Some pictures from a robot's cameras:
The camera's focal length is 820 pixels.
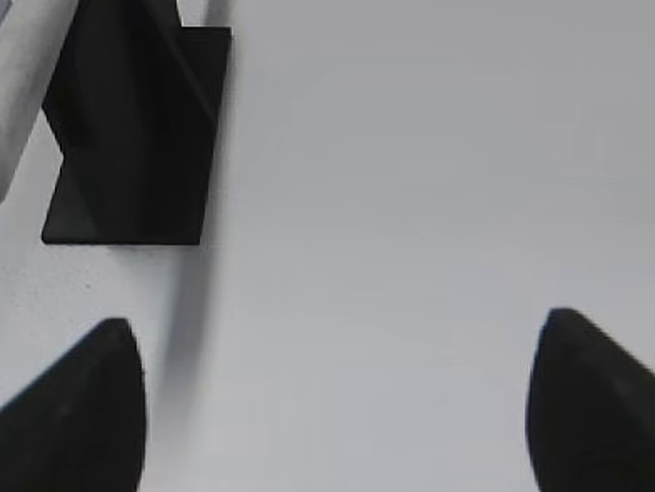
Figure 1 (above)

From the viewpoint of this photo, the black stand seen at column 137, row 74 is 39.6 cm away.
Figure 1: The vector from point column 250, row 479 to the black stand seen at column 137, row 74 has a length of 19.6 cm.
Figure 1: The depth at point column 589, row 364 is 9.8 cm.
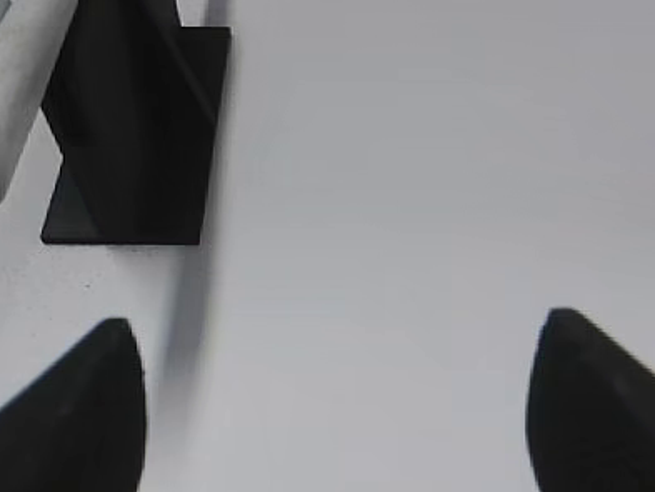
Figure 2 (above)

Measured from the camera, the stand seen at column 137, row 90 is 39.7 cm away.
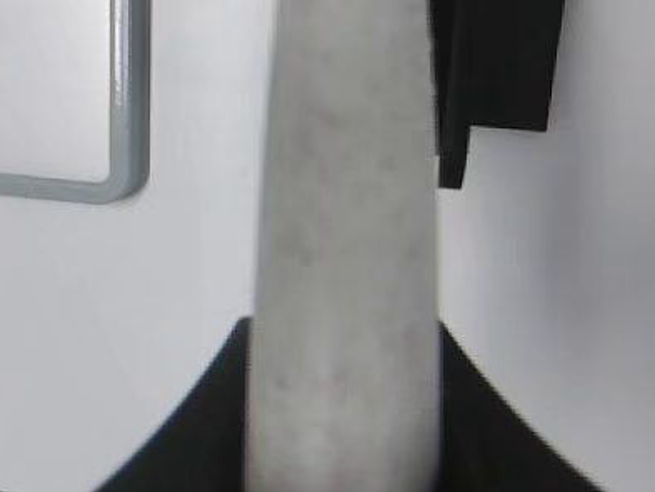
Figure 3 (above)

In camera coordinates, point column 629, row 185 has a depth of 26.4 cm.
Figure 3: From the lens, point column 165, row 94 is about 27.8 cm away.
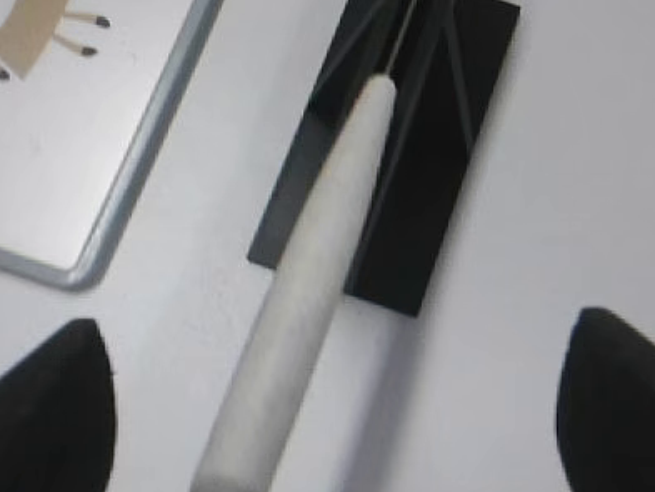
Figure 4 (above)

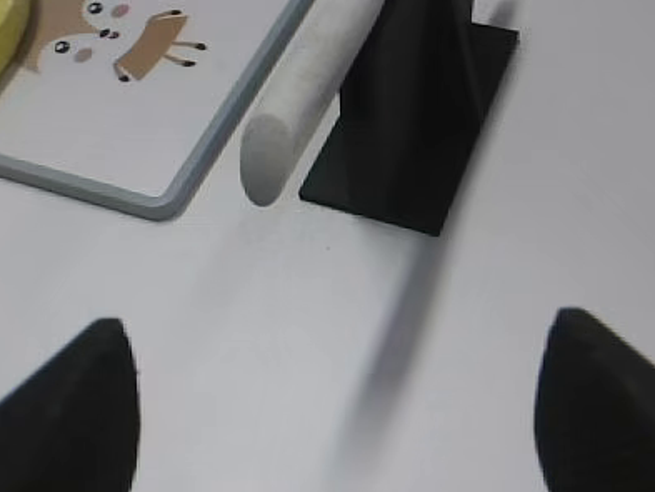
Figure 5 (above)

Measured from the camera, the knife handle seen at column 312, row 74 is 27.3 cm away.
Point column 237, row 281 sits 40.5 cm from the camera.
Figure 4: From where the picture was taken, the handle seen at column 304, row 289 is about 20.3 cm away.
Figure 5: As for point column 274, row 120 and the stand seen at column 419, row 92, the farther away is the stand seen at column 419, row 92.
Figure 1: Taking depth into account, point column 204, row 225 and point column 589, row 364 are 33.0 cm apart.
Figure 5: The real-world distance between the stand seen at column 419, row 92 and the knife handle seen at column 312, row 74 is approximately 14.3 cm.
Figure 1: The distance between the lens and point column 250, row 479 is 34.3 cm.
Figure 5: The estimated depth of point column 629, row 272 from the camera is 38.5 cm.
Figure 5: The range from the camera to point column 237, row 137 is 46.1 cm.
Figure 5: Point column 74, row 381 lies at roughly 9.6 cm from the camera.
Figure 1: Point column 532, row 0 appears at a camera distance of 49.5 cm.
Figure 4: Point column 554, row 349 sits 34.6 cm from the camera.
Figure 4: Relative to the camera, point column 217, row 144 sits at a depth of 36.6 cm.
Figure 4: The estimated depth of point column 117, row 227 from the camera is 35.5 cm.
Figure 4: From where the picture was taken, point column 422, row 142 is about 35.7 cm away.
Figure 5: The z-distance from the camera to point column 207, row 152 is 44.7 cm.
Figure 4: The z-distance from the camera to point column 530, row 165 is 36.1 cm.
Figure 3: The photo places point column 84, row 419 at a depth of 31.7 cm.
